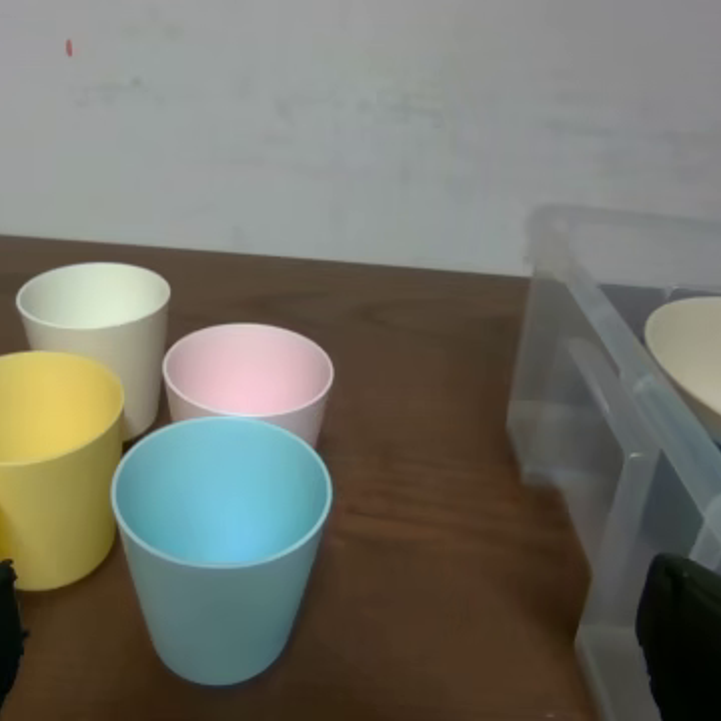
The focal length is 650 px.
To crop this photo so the pink cup at (243, 369) stays in but the yellow cup at (21, 413) is cut off, which side should I trim from, right or left? Left
If a sideways scanning beam hits the yellow cup at (21, 413) after the pink cup at (243, 369), is it travelling toward the right or left? Left
If fog creeps into the image from the bottom edge, which of the blue cup at (221, 483) or the pink cup at (243, 369) is swallowed first? The blue cup
